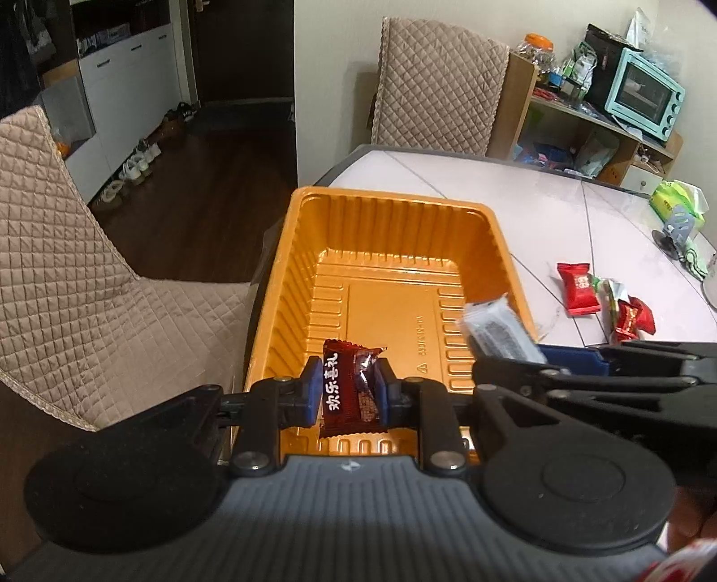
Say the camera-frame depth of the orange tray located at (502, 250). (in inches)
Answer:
11.9
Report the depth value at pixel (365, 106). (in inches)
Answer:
49.5
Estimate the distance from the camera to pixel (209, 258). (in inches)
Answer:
53.2
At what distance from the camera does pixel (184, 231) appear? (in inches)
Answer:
57.5
